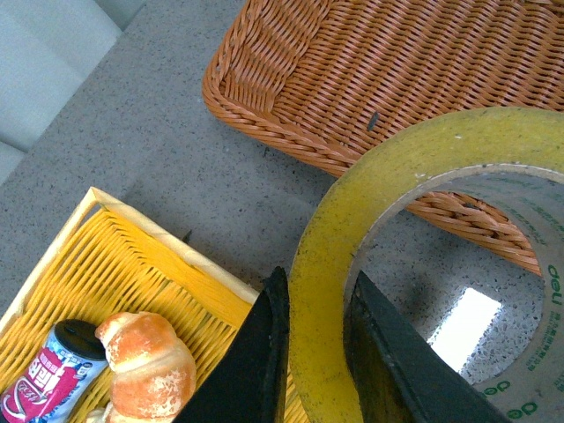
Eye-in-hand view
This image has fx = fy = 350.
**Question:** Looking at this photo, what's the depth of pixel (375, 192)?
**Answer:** 3.6 inches.

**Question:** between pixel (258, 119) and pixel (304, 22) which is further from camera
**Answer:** Pixel (304, 22).

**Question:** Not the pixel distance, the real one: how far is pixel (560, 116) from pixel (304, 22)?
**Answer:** 10.0 inches.

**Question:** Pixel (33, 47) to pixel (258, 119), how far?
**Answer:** 9.7 inches.

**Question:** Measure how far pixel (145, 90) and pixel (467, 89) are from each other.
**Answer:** 11.4 inches.

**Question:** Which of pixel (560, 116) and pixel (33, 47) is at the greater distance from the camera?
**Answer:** Pixel (33, 47).

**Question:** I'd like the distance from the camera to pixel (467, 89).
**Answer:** 10.4 inches.

